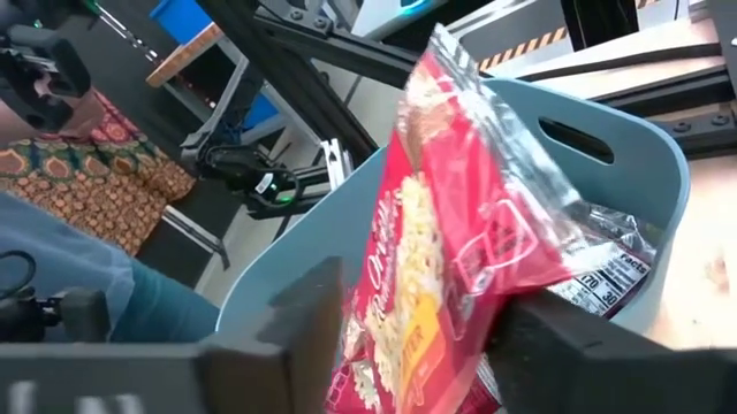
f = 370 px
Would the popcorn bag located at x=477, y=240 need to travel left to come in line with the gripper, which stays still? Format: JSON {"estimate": true}
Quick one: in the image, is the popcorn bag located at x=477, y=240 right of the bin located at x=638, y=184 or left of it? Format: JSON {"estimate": "left"}
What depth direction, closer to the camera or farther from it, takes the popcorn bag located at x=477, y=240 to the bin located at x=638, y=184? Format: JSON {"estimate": "farther"}
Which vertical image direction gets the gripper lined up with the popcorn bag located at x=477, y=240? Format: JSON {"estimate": "up"}
